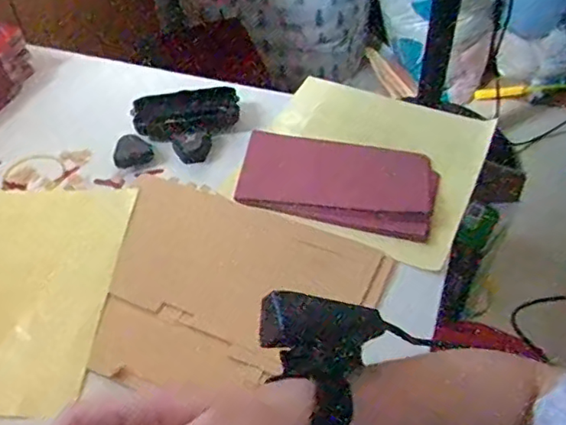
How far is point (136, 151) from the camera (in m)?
0.577
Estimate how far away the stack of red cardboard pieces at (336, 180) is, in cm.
54.5
